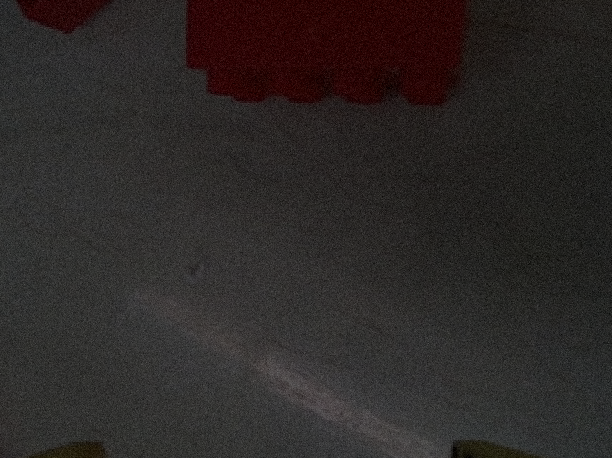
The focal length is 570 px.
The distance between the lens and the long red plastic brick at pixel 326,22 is 12.7 cm.
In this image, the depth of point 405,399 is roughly 16.1 cm.
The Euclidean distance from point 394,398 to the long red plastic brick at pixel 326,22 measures 10.3 cm.
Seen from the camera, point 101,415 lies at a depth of 19.0 cm.
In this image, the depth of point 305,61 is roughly 12.9 cm.
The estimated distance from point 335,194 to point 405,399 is 6.2 cm.
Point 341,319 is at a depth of 16.4 cm.
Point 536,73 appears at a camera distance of 14.6 cm.
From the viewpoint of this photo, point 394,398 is 16.2 cm away.
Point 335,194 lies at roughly 16.2 cm from the camera.
